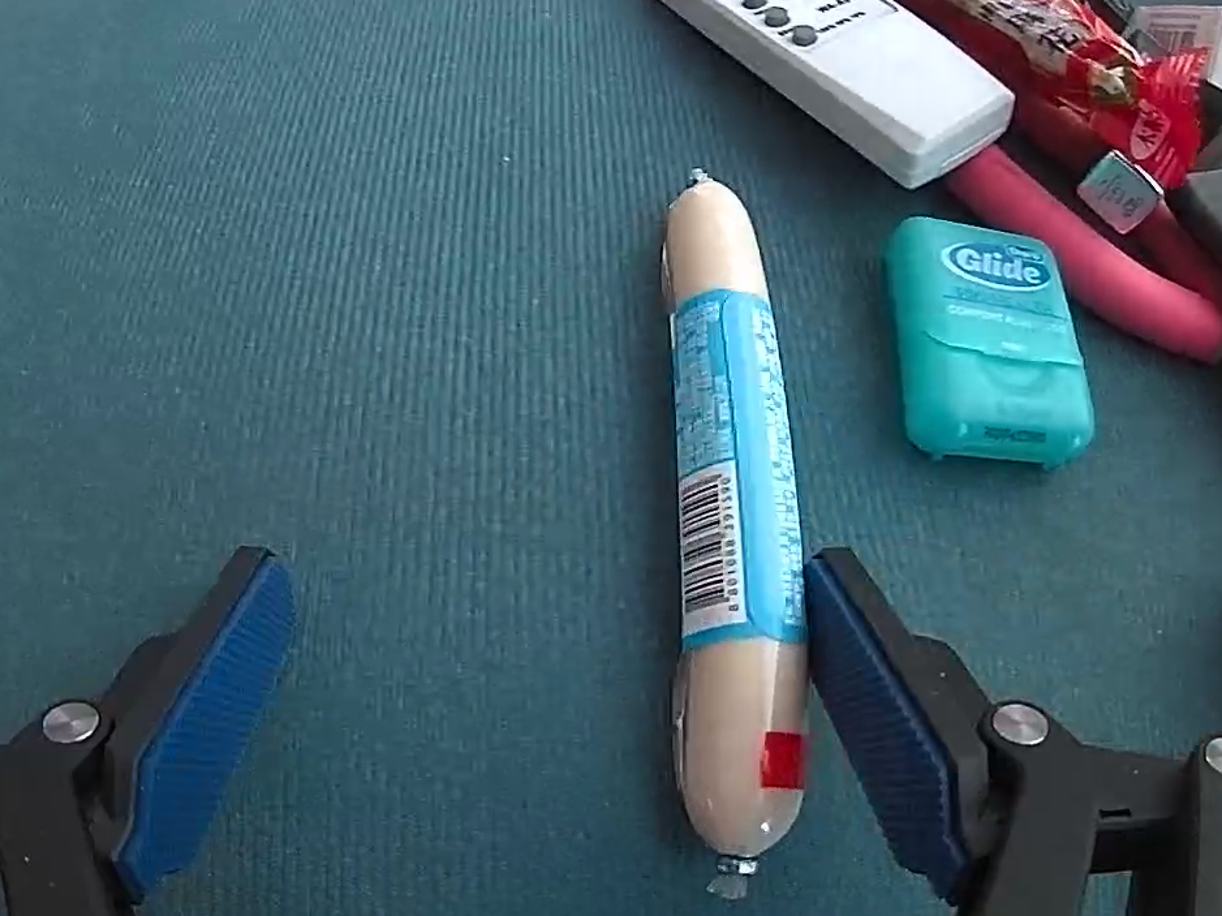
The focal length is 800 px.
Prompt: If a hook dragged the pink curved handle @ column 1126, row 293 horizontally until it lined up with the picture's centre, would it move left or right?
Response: left

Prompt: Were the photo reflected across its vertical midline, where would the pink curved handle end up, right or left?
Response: left

